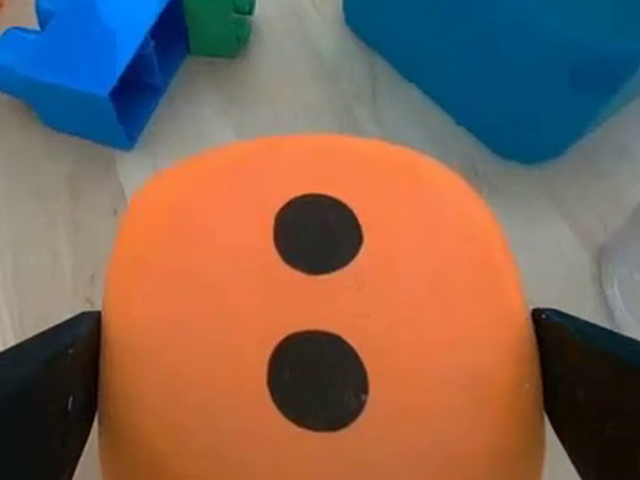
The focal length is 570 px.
How far off is the blue brick at (97,45) from whoever took this picture?
(A) 19.3 cm (B) 36.1 cm
A
What's the camera's distance to the orange die at (309,375)?
(A) 13.2 cm (B) 9.1 cm
B
How far is the surface at (549,290) from me, looking through this camera?
(A) 13.5 cm (B) 19.6 cm
B
